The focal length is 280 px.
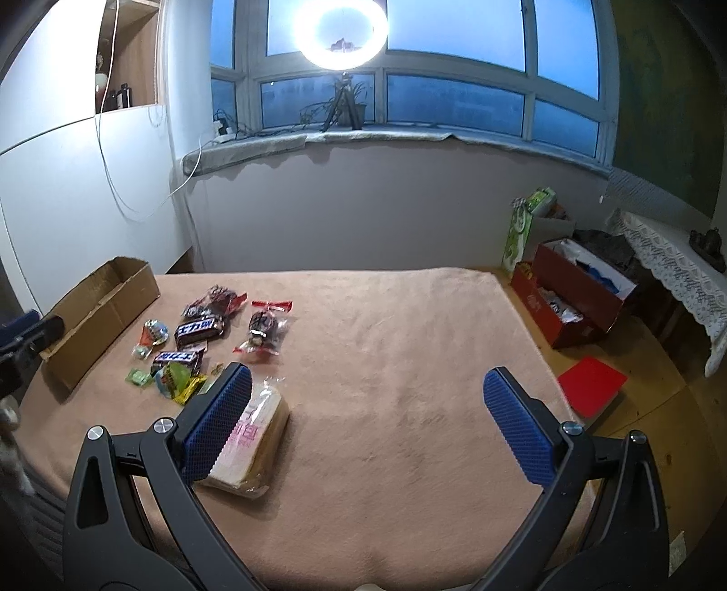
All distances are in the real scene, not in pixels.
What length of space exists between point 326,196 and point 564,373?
0.936 metres

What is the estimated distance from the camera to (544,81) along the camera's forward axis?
1.230 m

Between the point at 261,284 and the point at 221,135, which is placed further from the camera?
the point at 221,135

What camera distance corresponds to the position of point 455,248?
3.380 ft

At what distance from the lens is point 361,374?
311 mm

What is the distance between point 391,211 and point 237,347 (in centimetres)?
73.2

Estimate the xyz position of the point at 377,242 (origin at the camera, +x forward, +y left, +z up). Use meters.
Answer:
(0.984, -0.048, 0.166)

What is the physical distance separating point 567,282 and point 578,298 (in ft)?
0.217

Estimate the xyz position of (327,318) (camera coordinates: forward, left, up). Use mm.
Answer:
(390, 51, -41)

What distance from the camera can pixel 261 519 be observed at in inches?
6.52

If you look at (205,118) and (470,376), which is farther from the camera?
(205,118)

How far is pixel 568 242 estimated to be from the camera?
0.855 meters

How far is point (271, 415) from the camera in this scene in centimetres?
22.1

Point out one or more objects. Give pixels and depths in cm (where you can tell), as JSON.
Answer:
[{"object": "red mat", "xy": [590, 387], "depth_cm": 58.3}, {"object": "green bag", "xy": [527, 227], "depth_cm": 89.5}, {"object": "bright ring light", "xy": [341, 32]}, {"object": "pink-covered table", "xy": [386, 363], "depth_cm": 32.3}, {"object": "wrapped bread package", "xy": [250, 441], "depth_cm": 19.4}, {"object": "red box", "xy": [577, 299], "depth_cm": 71.7}]

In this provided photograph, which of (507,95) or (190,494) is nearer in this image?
(190,494)

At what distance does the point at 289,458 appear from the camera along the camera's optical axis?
0.725ft

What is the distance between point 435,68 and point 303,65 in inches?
30.30

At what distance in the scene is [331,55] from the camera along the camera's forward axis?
75.5 centimetres
